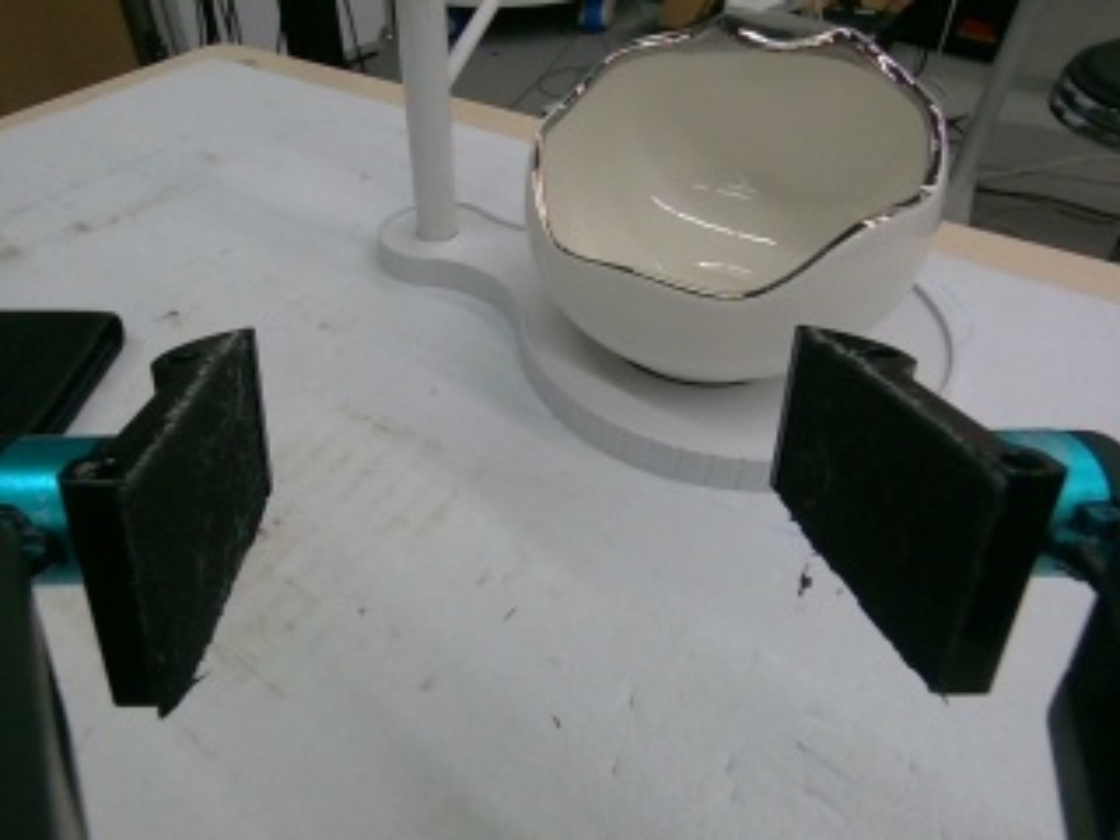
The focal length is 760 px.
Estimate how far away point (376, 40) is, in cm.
245.9
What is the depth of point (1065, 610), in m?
0.21
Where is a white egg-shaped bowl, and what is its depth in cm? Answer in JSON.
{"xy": [736, 166], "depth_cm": 29.6}
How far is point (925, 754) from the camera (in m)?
0.19
